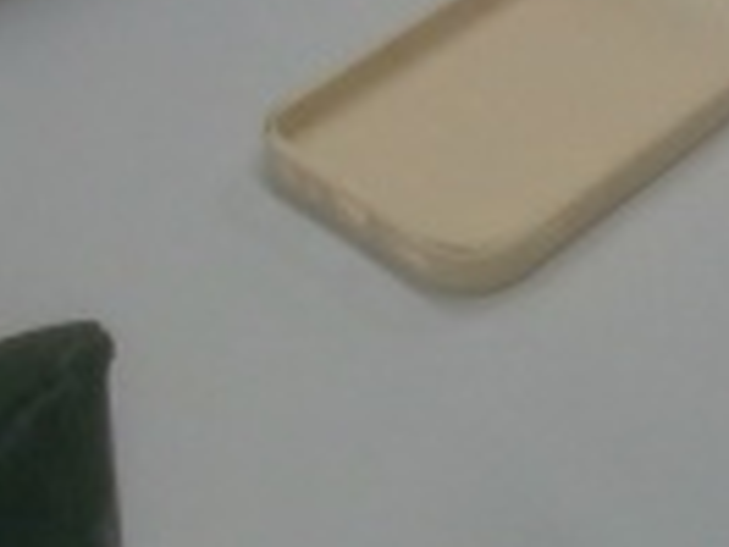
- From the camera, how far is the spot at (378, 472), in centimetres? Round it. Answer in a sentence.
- I'd estimate 23 cm.
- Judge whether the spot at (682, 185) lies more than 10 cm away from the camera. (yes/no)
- Yes
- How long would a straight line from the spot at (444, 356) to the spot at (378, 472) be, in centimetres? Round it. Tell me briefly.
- About 3 cm, straight-line.
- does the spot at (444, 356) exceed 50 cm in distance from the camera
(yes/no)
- No
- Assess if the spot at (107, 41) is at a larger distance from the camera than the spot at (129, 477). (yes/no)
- Yes
